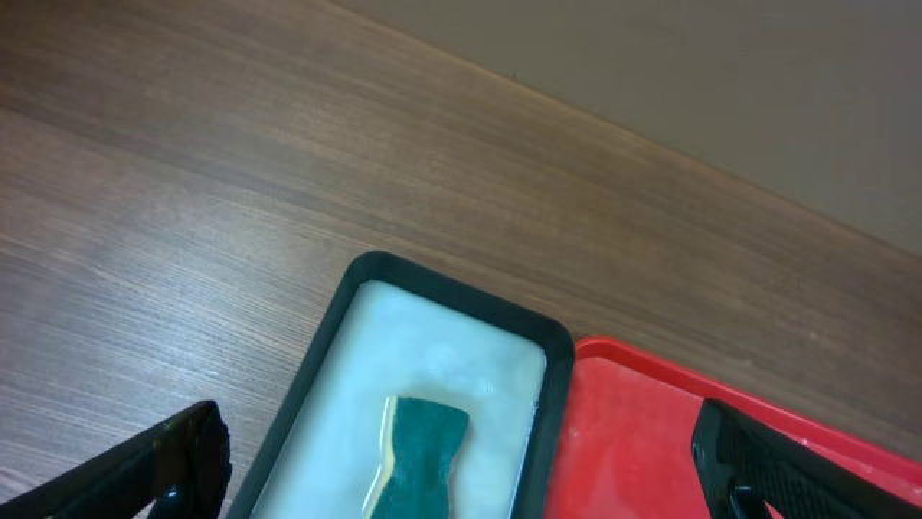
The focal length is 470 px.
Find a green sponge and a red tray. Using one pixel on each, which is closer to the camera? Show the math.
Green sponge: pixel (424, 431), depth ≈ 32.4 cm
Red tray: pixel (625, 476), depth ≈ 36.8 cm
Depths: 32.4 < 36.8
Answer: green sponge
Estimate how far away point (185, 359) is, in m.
0.334
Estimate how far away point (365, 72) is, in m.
0.490
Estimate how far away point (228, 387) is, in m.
0.333
